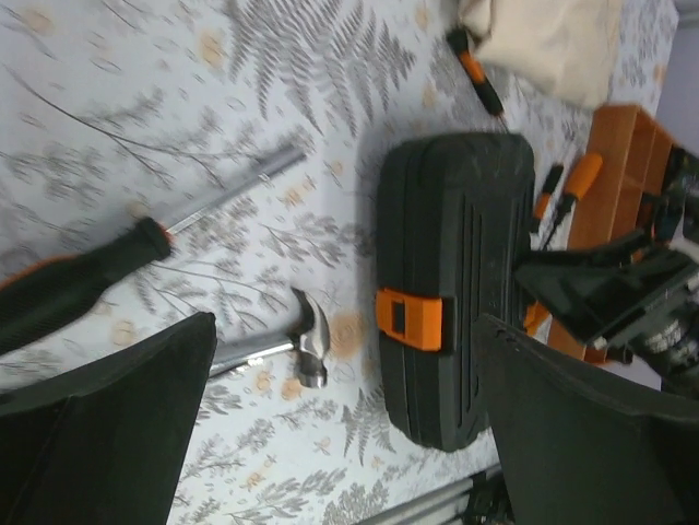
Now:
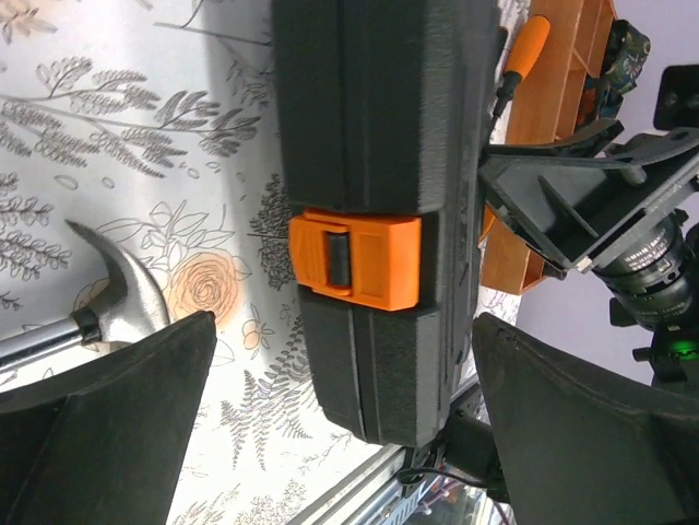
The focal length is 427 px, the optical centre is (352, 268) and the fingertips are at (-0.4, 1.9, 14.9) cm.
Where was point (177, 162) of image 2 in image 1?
[342, 260]
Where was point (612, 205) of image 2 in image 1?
[621, 303]
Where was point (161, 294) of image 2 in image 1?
[328, 329]
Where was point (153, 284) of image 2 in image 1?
[325, 323]
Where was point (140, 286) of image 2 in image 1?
[319, 323]
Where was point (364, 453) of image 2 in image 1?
[433, 482]
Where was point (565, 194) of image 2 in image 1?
[578, 292]
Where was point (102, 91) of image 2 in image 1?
[315, 226]
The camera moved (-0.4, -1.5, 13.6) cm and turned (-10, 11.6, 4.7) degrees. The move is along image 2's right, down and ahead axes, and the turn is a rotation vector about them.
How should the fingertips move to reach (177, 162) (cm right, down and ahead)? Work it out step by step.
Match in image 1: (342, 260)
Lens distortion: small
Without the rotation = (342, 260) rotated by (10, -11.6, -4.7) degrees = (249, 188)
Parallax in x = 249 - 177 = 72 px
Pixels from centre = 249 - 352 = -103 px
Depth = (focal length * move right - pixels from centre * move ahead) / parallax = (427 * (-0.4) - (-103) * 13.6) / 72 = (-170.8 - (-1400.8)) / 72 = 1230 / 72 = 17.1 cm
Right of the camera = (x - centre x) * depth / focal length = (177 - 352) * 17.1 / 427 = -7.0 cm
Down from the camera = (y - centre y) * depth / focal length = (162 - 268) * 17.1 / 427 = -4.2 cm
From the fingertips = (right, down, depth) - fingertips = (-7.0, -4.2, 17.1) - (-0.4, 1.9, 14.9) = (-6.6, -6.1, 2.2) cm
Between the fingers? no
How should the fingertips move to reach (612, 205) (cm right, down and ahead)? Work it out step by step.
Match in image 1: (621, 303)
Lens distortion: small
Without the rotation = (621, 303) rotated by (10, -11.6, -4.7) degrees = (512, 212)
Parallax in x = 512 - 612 = -100 px
Pixels from centre = 512 - 352 = 160 px
Depth = (focal length * move right - pixels from centre * move ahead) / parallax = (427 * (-0.4) - 160 * 13.6) / (-100) = (-170.8 - 2176) / (-100) = -2346.8 / (-100) = 23.5 cm
Right of the camera ≈ 14.5 cm
Down from the camera ≈ -3.5 cm
From the fingertips = (right, down, depth) - fingertips = (14.5, -3.5, 23.5) - (-0.4, 1.9, 14.9) = (14.9, -5.4, 8.6) cm
Between the fingers? no
